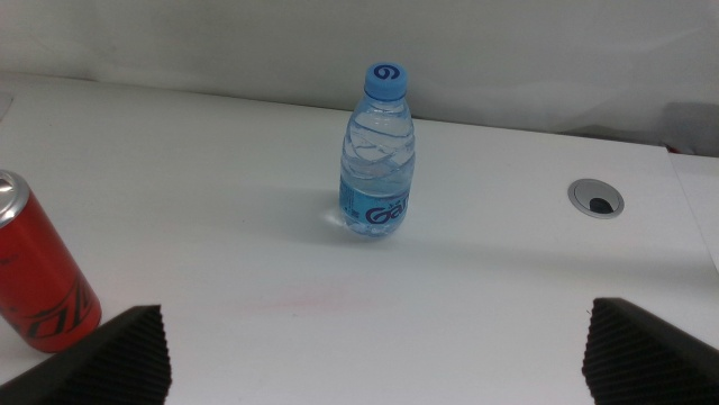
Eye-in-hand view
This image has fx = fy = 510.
- distance the surface at (449,235) and the surface at (607,120)
Measure in centimetres.
= 29.0
- Where along the depth axis is the surface at (424,25), counting from the camera? Measure in centimetres.
= 54.5
- Guess how far the surface at (362,262) is from the lens. Measure in centimetres.
= 46.0
